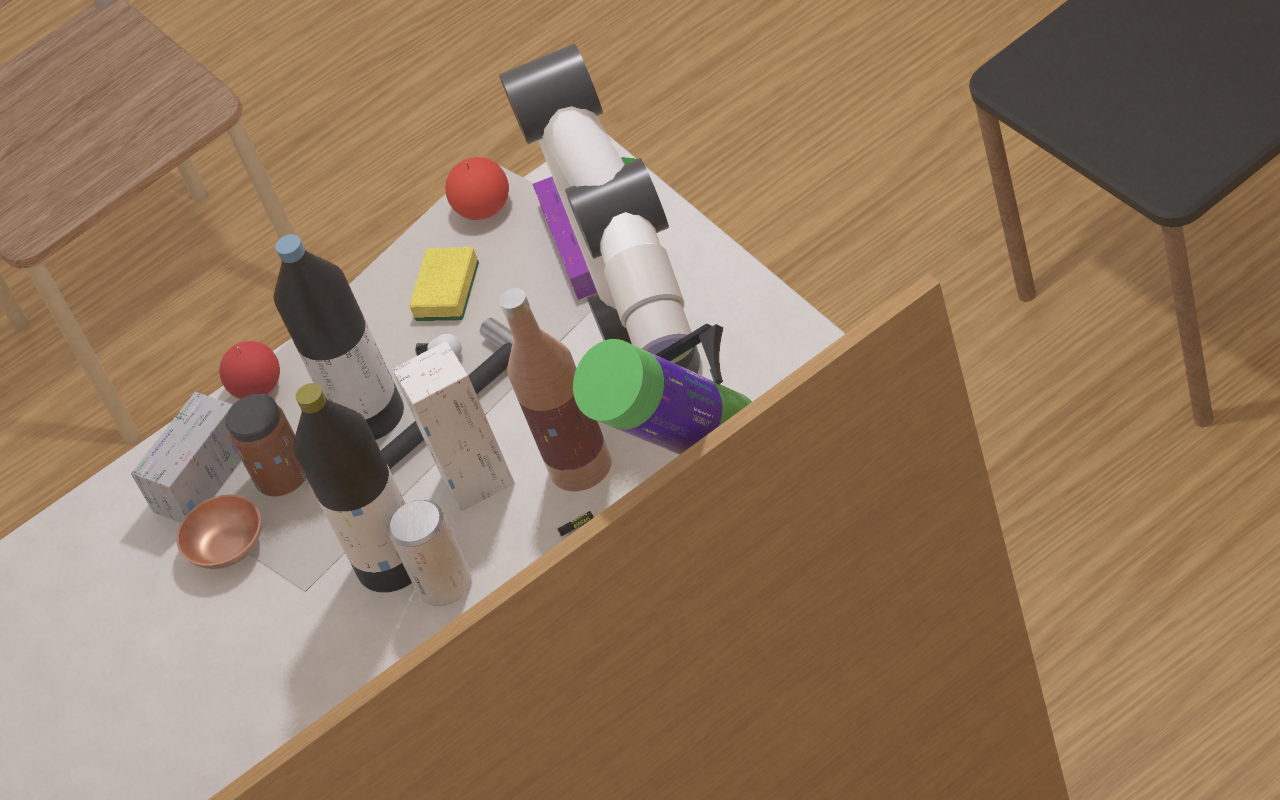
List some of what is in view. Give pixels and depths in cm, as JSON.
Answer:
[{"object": "bowl", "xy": [219, 531], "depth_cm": 373.4}, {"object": "sponge", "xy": [444, 284], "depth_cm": 387.5}]

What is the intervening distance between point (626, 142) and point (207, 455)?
162.8cm

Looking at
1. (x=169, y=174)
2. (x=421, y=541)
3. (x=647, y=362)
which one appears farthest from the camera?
(x=169, y=174)

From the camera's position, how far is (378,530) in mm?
3536

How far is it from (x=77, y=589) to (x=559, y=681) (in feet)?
2.312

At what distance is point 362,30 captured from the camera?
18.245 feet

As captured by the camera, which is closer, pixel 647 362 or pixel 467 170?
pixel 647 362

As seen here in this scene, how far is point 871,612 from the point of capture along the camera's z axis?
3630 mm

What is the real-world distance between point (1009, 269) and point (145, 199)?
1.554 m

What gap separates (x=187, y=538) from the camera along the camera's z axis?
3.718 metres

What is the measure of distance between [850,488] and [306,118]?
2213 mm

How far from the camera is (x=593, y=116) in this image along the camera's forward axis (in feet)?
11.434

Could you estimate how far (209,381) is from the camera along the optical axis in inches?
200.27

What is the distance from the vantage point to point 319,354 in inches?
143.87

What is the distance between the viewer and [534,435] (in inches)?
141.47

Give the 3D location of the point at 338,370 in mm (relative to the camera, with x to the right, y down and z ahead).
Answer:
(-356, -35, 3676)

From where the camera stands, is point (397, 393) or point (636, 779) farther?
point (397, 393)

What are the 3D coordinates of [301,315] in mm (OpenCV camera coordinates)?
(-392, -98, 3604)
